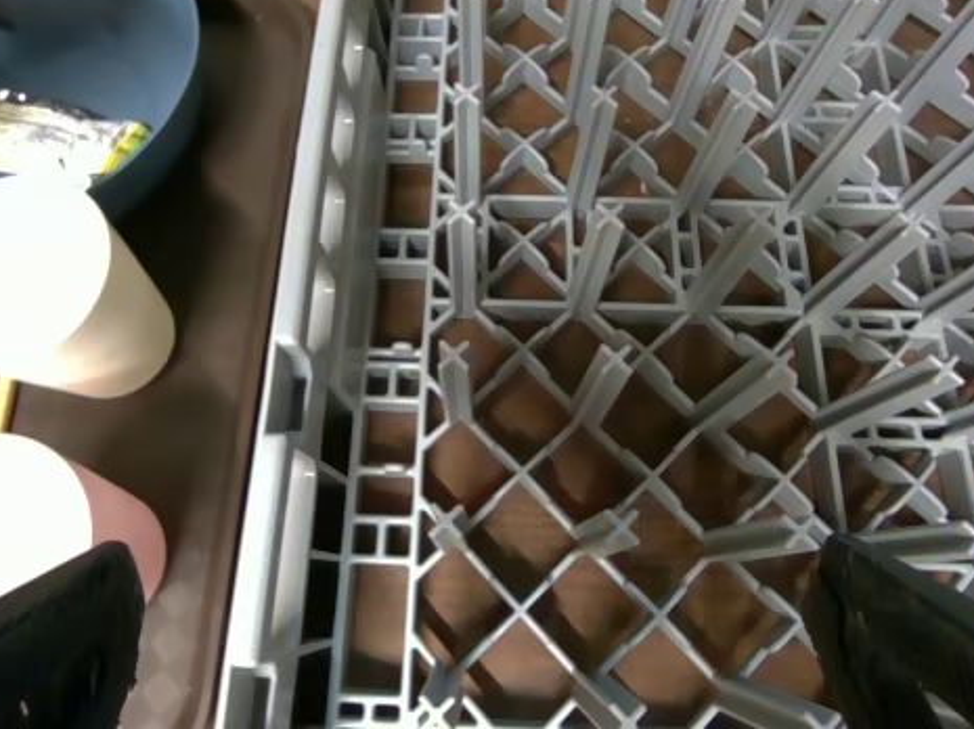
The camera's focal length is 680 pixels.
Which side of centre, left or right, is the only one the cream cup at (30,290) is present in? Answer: Left
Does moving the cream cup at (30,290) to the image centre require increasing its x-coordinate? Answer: Yes
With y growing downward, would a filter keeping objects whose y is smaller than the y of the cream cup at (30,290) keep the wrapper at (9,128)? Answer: Yes
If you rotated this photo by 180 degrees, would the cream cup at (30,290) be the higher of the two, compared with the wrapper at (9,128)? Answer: Yes
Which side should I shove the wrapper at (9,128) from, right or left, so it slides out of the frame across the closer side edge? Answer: Right
